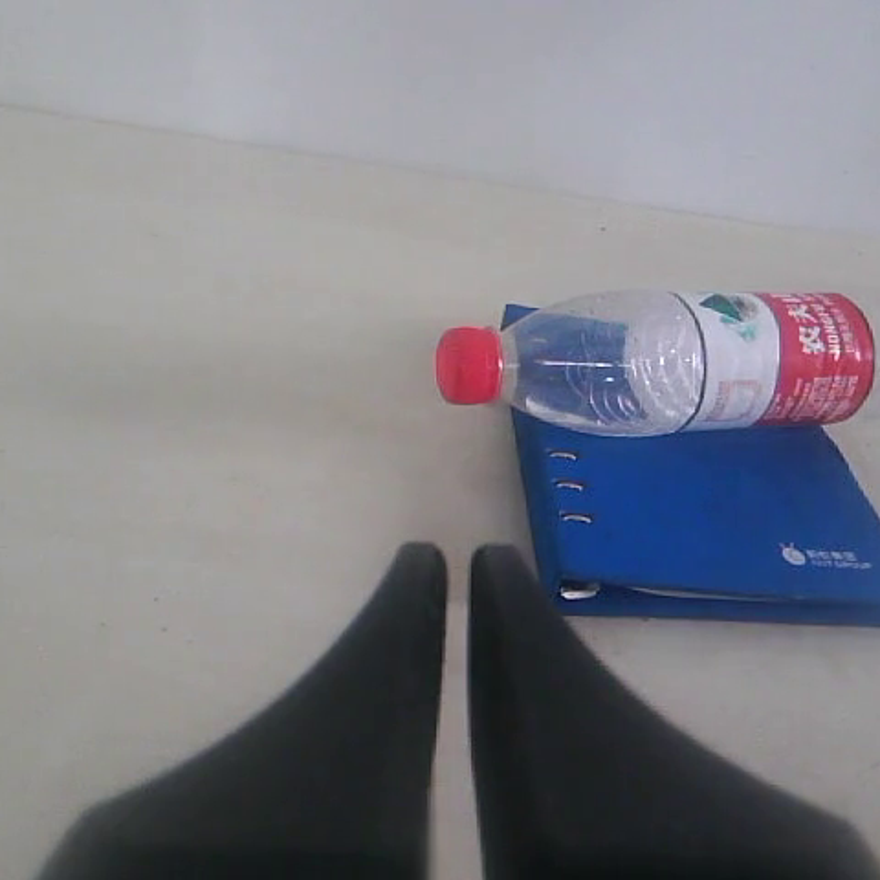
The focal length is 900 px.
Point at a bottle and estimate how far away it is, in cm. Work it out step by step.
Position in the image: (629, 362)
Opposite edges: (682, 294), (682, 429)
Size in the image = 429 - 294 = 135 px
Physical size ≈ 5.2 cm
Depth = focal length · physical size / size in the image = 900 · 5.2 / 135 = 34.7 cm
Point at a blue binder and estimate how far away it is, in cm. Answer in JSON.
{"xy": [710, 523], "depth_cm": 37.0}
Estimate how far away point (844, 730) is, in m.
0.314
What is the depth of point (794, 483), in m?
0.400
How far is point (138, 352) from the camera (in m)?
0.446
